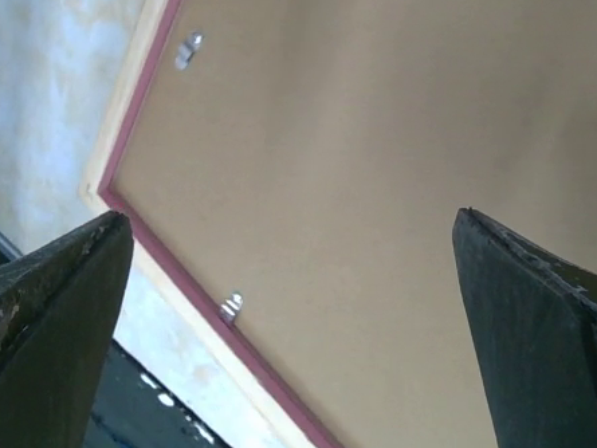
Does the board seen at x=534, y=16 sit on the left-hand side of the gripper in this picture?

nope

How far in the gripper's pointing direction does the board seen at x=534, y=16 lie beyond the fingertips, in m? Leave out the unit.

0.075

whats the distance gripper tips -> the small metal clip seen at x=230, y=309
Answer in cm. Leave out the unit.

15.4

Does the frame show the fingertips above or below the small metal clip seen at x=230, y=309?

above

